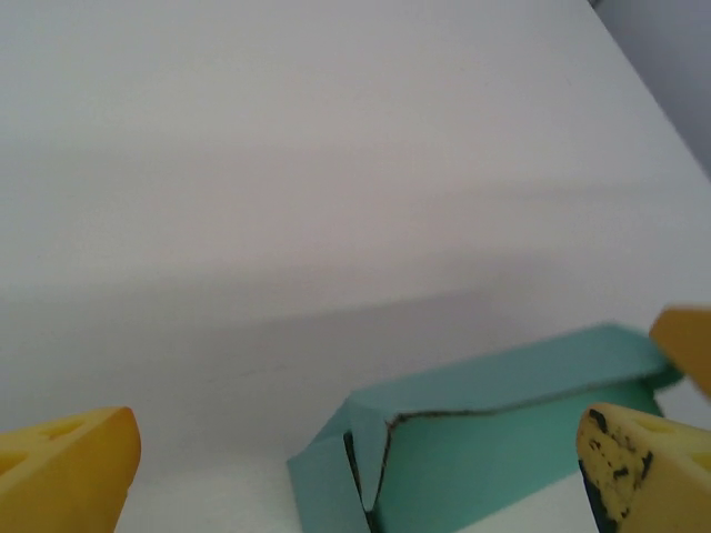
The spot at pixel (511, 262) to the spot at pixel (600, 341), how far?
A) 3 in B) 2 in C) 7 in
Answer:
C) 7 in
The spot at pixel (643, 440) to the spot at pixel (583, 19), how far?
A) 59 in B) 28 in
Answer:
B) 28 in
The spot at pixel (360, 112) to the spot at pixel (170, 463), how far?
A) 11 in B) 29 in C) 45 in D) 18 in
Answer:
A) 11 in
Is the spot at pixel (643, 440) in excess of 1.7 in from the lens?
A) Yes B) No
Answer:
A) Yes
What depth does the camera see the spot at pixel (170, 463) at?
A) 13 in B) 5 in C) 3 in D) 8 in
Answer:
D) 8 in
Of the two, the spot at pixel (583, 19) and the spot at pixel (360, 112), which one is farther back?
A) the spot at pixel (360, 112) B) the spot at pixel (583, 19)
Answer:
B) the spot at pixel (583, 19)
